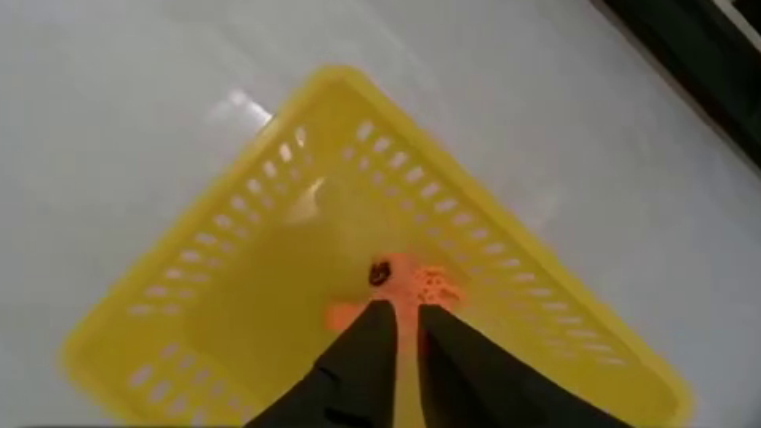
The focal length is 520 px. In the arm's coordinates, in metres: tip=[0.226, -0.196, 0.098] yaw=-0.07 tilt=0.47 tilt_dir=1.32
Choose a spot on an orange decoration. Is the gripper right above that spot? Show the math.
Orange decoration: at (393, 280)
Going straight down, the gripper lands at: (359, 308)
Gap right in the image ~ 0.012 m
Gap up in the image ~ 0.012 m
Image right, in the arm's axes = (cos(yaw), sin(yaw)) = (cos(-0.07), sin(-0.07)) = (0.998, -0.070)
Image up, in the arm's axes = (-sin(yaw), cos(yaw)) = (0.070, 0.998)
Move = gap right * image right + gap up * image up = 0.012 * (0.998, -0.070) + 0.012 * (0.070, 0.998) = (0.013, 0.011) m
Goal = tip + move = (0.226, -0.196) + (0.013, 0.011) = (0.239, -0.185) m
Distance to move = sqrt(0.013**2 + 0.011**2) = 0.017 m
Lined up (within 0.02 m)? 0.017 < 0.02, so yes
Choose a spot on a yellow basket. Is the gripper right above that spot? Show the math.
Yellow basket: at (227, 306)
Going straight down, the gripper lands at: (359, 308)
Gap right in the image ~ -0.052 m
Gap up in the image ~ 0.001 m
Image right, in the arm's axes = (cos(yaw), sin(yaw)) = (cos(-0.07), sin(-0.07)) = (0.998, -0.070)
Image up, in the arm's axes = (-sin(yaw), cos(yaw)) = (0.070, 0.998)
Move = gap right * image right + gap up * image up = -0.052 * (0.998, -0.070) + 0.001 * (0.070, 0.998) = (-0.052, 0.005) m
Goal = tip + move = (0.226, -0.196) + (-0.052, 0.005) = (0.174, -0.191) m
Distance to move = sqrt((-0.052)**2 + 0.005**2) = 0.052 m
Lined up (within 0.02 m)? 0.052 >= 0.02, so no
